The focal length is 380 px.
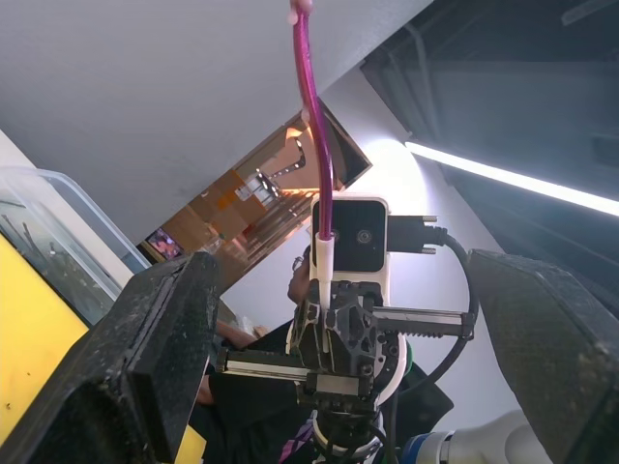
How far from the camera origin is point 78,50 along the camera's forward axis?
0.63 metres

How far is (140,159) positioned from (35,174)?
358 mm

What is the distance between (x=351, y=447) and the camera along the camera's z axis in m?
0.25

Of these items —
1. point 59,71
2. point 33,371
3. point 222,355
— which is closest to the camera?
point 222,355

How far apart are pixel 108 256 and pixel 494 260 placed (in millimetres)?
541

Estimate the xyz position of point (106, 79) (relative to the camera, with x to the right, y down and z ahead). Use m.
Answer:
(-0.358, -0.268, 0.669)

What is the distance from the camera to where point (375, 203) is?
201mm

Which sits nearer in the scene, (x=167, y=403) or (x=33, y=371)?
(x=167, y=403)

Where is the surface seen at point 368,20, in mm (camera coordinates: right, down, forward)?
(157, -566, 1019)

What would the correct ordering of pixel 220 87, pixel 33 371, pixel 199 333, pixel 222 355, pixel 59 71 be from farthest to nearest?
pixel 220 87
pixel 59 71
pixel 33 371
pixel 222 355
pixel 199 333

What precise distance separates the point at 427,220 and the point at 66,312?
1.102ft

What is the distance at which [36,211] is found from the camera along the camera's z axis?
17.76 inches

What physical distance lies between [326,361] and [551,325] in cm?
10.5

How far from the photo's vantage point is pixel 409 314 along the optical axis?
0.18m

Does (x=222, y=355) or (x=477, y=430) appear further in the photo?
(x=477, y=430)

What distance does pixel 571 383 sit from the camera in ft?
0.21

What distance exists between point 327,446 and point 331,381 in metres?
0.11

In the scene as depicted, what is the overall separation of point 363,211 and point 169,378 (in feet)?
0.50

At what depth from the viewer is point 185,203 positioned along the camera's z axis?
1.05 meters

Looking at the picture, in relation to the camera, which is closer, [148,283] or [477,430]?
[148,283]

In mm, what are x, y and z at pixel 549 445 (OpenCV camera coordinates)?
(43, 38, 67)

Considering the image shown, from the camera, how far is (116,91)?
69.1cm

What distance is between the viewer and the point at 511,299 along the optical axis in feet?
0.27
